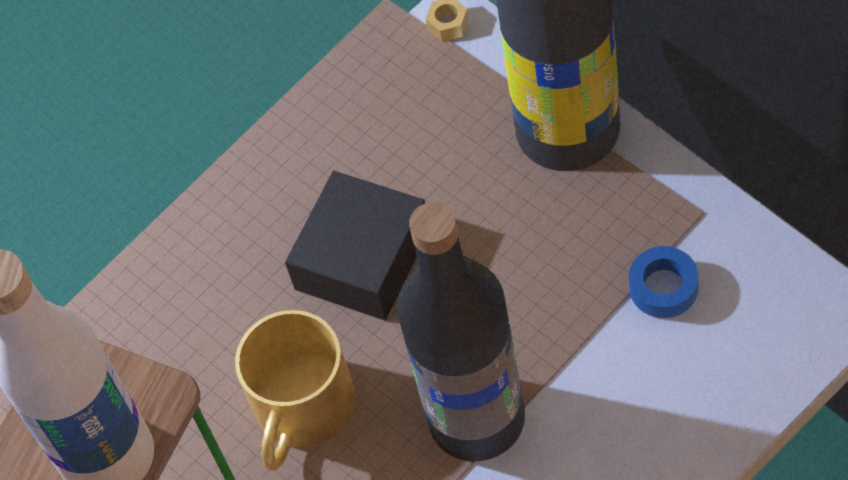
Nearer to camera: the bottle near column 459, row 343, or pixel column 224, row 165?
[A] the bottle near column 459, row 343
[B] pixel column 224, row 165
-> [A] the bottle near column 459, row 343
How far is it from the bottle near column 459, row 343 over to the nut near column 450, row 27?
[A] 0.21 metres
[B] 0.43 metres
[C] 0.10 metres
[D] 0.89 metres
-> [B] 0.43 metres
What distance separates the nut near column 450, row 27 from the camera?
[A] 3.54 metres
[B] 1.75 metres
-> [B] 1.75 metres
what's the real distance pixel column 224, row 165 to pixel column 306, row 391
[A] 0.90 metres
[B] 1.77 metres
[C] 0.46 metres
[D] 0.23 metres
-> [D] 0.23 metres
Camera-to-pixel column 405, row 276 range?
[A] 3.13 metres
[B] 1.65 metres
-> [B] 1.65 metres
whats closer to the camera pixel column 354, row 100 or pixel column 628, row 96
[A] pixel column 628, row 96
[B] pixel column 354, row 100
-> [B] pixel column 354, row 100
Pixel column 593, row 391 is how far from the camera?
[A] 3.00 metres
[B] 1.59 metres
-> [B] 1.59 metres
